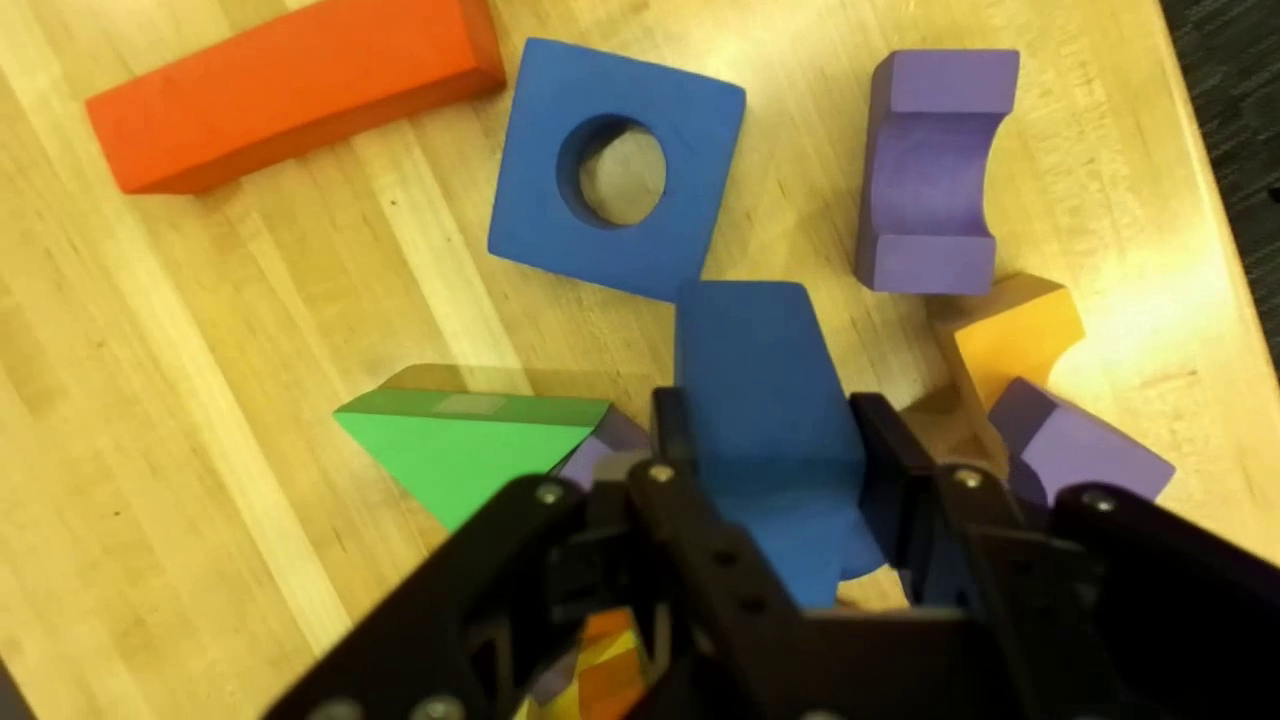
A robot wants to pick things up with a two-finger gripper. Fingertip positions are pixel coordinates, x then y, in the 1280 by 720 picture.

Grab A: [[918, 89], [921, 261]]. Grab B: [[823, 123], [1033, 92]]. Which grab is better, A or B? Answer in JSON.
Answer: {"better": "B", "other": "too_narrow"}

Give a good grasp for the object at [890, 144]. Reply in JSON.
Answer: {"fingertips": [[832, 176], [1002, 178]]}

